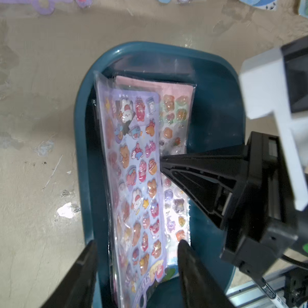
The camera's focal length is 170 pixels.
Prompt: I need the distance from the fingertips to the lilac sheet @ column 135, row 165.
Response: 7.5 centimeters.

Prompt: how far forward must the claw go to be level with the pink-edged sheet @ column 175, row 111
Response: 12.4 centimeters.

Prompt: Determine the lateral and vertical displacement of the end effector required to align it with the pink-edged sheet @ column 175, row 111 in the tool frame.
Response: 4.0 centimeters right, 3.7 centimeters up.

